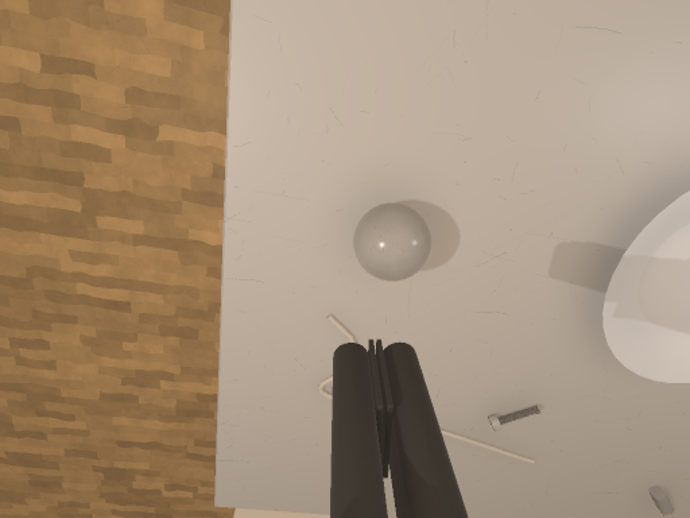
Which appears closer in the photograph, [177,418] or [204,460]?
[177,418]

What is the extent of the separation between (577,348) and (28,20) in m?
1.153

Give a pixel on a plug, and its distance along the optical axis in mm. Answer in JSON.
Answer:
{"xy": [662, 502], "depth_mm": 405}

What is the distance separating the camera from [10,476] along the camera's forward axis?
4.233ft

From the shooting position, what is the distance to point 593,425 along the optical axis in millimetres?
374

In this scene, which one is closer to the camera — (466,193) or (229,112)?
(229,112)

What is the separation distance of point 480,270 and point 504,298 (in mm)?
38

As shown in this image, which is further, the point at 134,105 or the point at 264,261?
the point at 134,105

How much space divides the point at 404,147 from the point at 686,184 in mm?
224

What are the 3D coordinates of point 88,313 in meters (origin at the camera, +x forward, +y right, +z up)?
(1.035, -0.753, -0.160)

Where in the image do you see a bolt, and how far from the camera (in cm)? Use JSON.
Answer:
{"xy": [511, 417], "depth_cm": 35.3}

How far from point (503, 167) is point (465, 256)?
0.245ft

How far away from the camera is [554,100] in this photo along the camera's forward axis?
24.8cm

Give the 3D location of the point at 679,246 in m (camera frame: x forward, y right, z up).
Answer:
(0.291, 0.276, 0.011)

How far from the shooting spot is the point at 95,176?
0.883 m

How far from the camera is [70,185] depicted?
89.0 cm

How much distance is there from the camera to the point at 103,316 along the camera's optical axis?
1.040 meters

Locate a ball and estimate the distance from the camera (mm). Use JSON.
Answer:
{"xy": [392, 242], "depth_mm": 228}

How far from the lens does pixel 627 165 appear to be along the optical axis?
10.53 inches

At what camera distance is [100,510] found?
1.377 m
